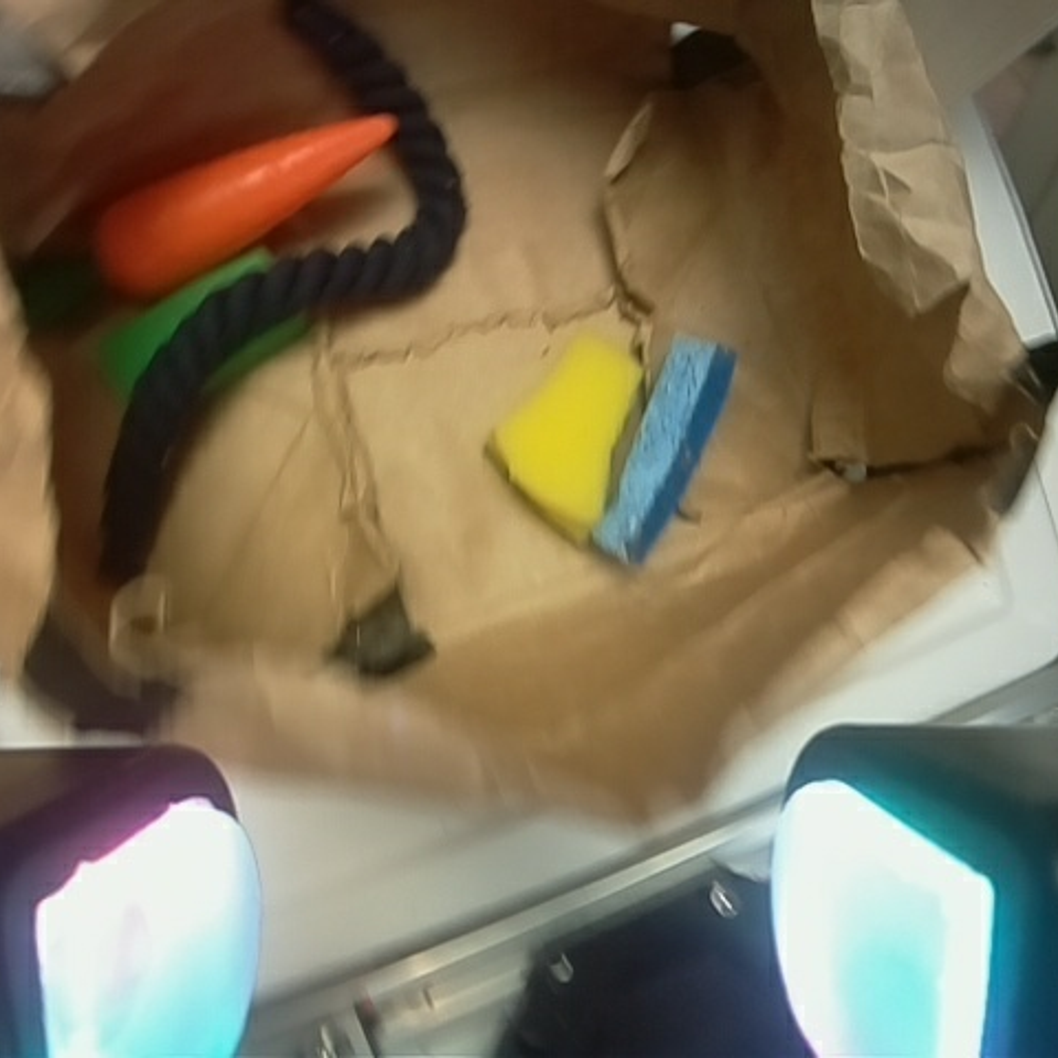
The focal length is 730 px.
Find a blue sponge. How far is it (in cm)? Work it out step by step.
Position in the image: (695, 375)
Opposite edges: (621, 558), (711, 344)
Span in pixels = sqrt((711 - 621)^2 + (558 - 344)^2) = 232 px
True span: about 7.2 cm
Depth = focal length * true span / span in pixels = 730 * 7.2 / 232 = 22.7 cm
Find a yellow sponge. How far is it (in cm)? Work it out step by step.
Position in the image: (554, 446)
Opposite edges: (528, 498), (641, 371)
Span in pixels = sqrt((641 - 528)^2 + (498 - 371)^2) = 170 px
True span: about 5.5 cm
Depth = focal length * true span / span in pixels = 730 * 5.5 / 170 = 23.6 cm
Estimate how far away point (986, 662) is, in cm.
27.0
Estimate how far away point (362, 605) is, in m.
0.236
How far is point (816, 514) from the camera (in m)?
0.233
